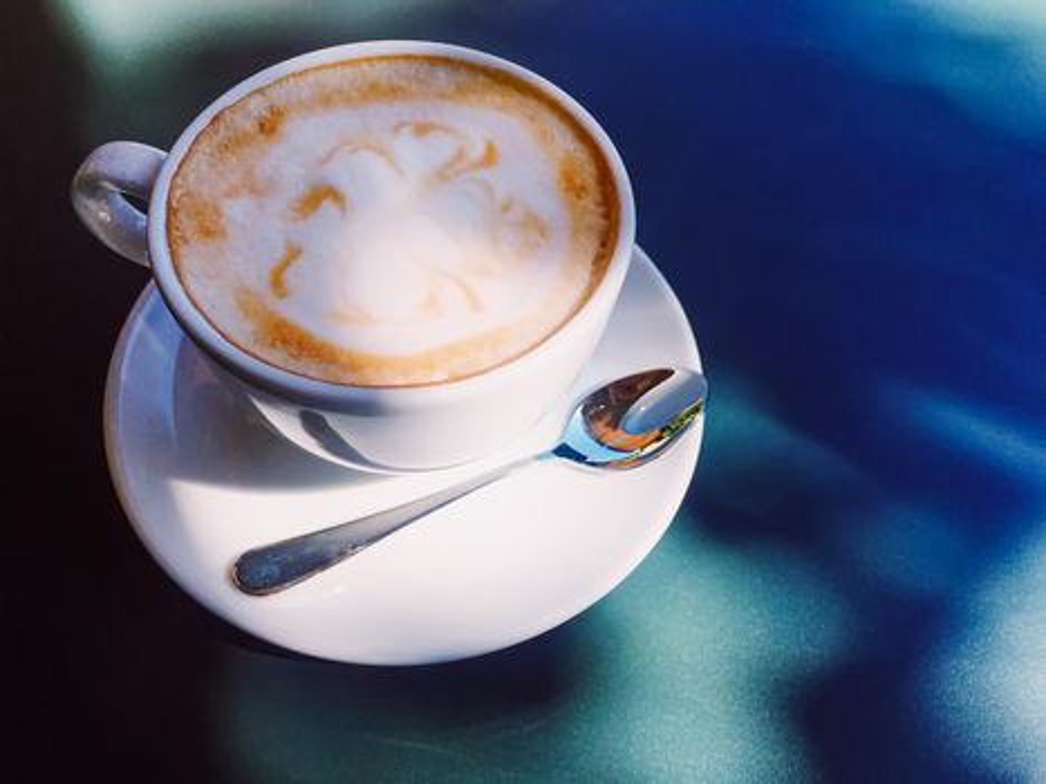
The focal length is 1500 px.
Q1. What is the length of the metal spoon @ [585, 440] at its widest or tallest, whichever is longer? No need to be exact. Don't use digits.
A1. Twelve centimetres.

Q2. Verify: width of the white ceramic cup @ [341, 404] > 5 centimetres?
A2. Yes.

Q3. Looking at the picture, what's the actual width of the coffee cup @ [381, 247]? No need to be exact. Don't use digits.
A3. Ten centimetres.

Q4. Next, the distance between the saucer @ [419, 567] and the white ceramic cup @ [341, 404]. No need to be exact. Don't use digits.
A4. Five centimetres.

